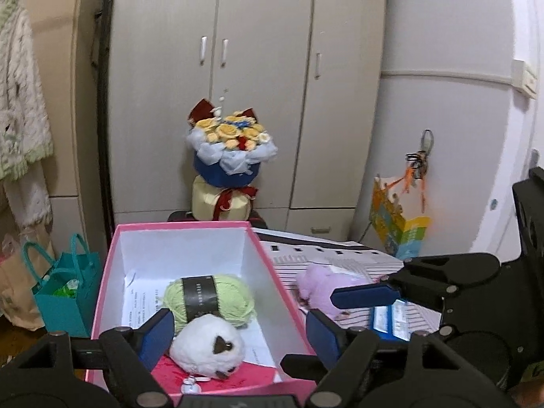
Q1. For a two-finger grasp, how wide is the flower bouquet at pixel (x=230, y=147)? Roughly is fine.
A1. 231 mm

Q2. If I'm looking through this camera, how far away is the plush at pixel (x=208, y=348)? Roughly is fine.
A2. 298 mm

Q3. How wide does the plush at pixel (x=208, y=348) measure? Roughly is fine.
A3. 75 mm

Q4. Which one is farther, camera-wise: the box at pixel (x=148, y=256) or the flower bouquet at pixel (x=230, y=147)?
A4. the flower bouquet

